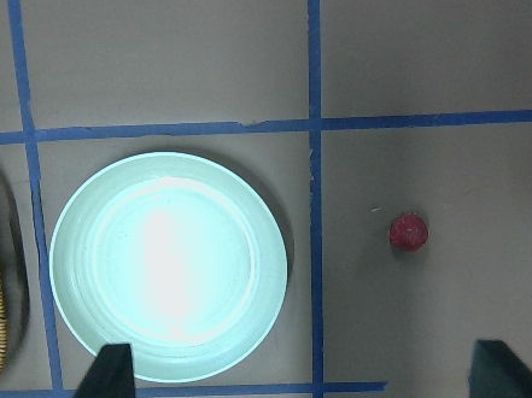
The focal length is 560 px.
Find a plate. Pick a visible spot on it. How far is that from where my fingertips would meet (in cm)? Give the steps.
Where the fingertips would meet: pixel (301, 359), depth ≈ 15.9 cm
Plate: pixel (169, 251), depth ≈ 48.2 cm
Forward = object depth − fingertip depth = 48.2 − 15.9 = 32.3 cm
Right of the fingertips ≈ -8.9 cm
Down from the fingertips ≈ -1.4 cm
Distance = √(forward² + right² + down²) = √(32.3² + (-8.9)² + (-1.4)²) = 33.5 cm
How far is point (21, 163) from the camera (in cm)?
47.5
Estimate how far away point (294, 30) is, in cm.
45.0
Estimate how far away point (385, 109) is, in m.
0.462
